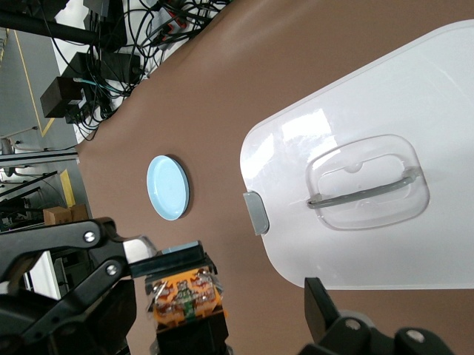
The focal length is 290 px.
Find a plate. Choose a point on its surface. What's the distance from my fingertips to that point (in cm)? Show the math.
Where the fingertips would meet: at (219, 282), depth: about 16.4 cm
Plate: at (167, 180), depth: about 81.3 cm
Ahead = object depth - fingertip depth = 81.3 - 16.4 = 64.9 cm
Right of the fingertips: about -19.3 cm
Down from the fingertips: about -5.4 cm
Total distance = sqrt(ahead^2 + right^2 + down^2) = sqrt(64.9^2 + (-19.3)^2 + (-5.4)^2) = 67.9 cm
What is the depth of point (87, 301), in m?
0.156
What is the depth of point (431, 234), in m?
0.279
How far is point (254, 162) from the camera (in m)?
0.404
